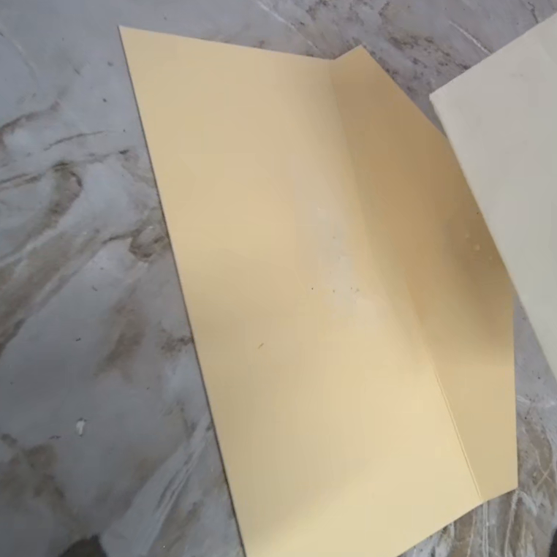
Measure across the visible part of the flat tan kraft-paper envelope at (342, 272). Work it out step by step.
Physical size: about 21.9 cm
Endpoints: (290, 53), (409, 549)
Size in the image = sqrt((409 - 290)^2 + (549 - 53)^2) = 510 px
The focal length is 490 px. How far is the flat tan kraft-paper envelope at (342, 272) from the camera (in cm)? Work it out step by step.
Depth = focal length * physical size / size in the image = 490 * 21.9 / 510 = 21.0 cm
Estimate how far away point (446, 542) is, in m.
0.21
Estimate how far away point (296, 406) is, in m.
0.19
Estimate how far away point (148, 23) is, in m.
0.21
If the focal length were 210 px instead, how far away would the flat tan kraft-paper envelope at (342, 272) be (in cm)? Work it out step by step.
Depth = focal length * physical size / size in the image = 210 * 21.9 / 510 = 9.0 cm
